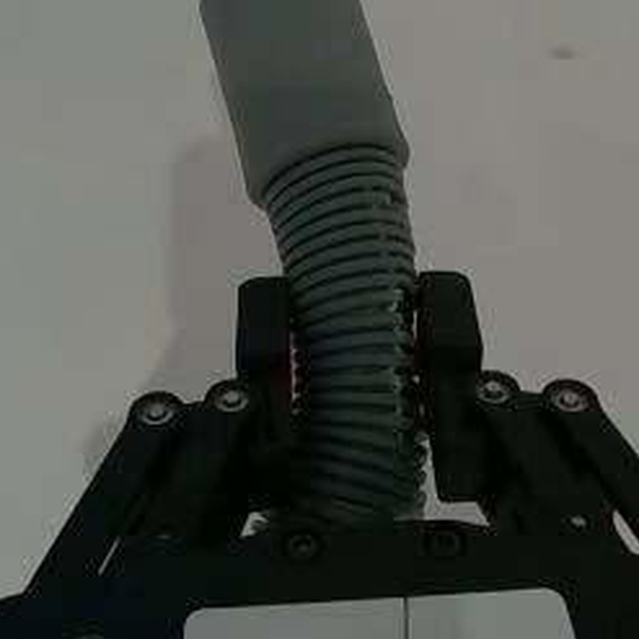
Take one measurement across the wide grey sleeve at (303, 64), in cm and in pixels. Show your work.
True size ≈ 2.7 cm
Opposite edges: (221, 91), (374, 42)
Apparent size = √((374 − 221)² + (91 − 42)²) = 161 px
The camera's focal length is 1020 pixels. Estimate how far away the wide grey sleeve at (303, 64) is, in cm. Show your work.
Distance from the camera = focal length × true size / apparent size = 1020 × 2.7 / 161 = 17.1 cm
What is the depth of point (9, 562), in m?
0.201
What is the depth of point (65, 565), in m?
0.125
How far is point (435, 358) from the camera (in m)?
0.157
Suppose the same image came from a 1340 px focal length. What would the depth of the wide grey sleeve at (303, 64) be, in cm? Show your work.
Distance from the camera = focal length × true size / apparent size = 1340 × 2.7 / 161 = 22.5 cm
